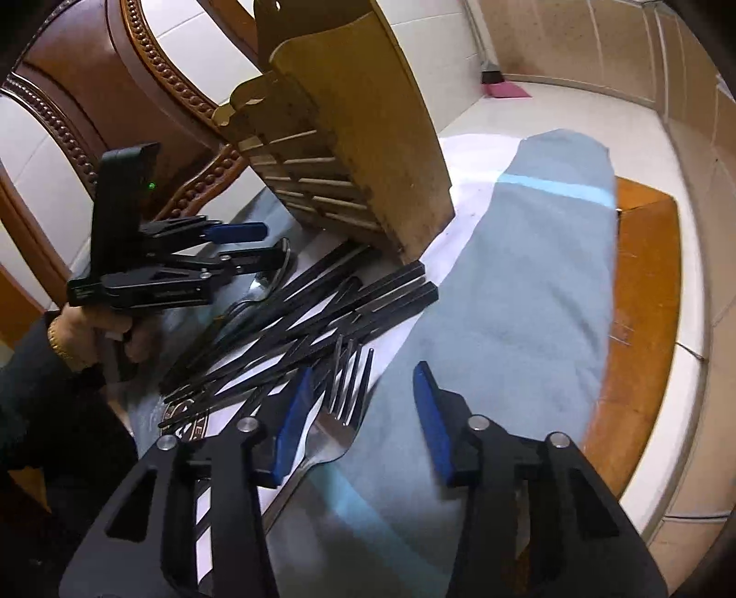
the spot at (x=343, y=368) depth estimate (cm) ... 14.1
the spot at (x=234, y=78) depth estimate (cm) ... 51.6
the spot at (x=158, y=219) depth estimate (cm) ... 23.4
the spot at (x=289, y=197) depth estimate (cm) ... 20.0
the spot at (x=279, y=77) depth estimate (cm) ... 7.7
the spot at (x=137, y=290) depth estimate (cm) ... 13.3
